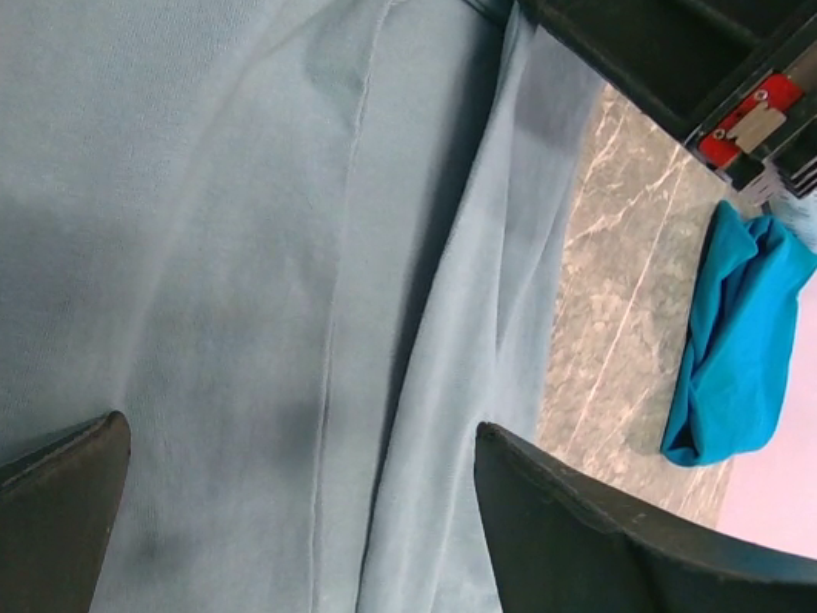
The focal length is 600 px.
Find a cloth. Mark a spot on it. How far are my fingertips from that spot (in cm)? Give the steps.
Where the fingertips would meet: pixel (298, 432), depth ≈ 14.9 cm
Cloth: pixel (757, 265), depth ≈ 43.2 cm
Ahead = object depth - fingertip depth = 43.2 - 14.9 = 28.3 cm
Right of the fingertips ≈ 32.2 cm
Down from the fingertips ≈ -8.7 cm
Straight-line distance = √(ahead² + right² + down²) = √(28.3² + 32.2² + (-8.7)²) = 43.7 cm
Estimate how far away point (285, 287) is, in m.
0.177
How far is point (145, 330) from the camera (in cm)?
15.0
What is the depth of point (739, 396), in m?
0.502
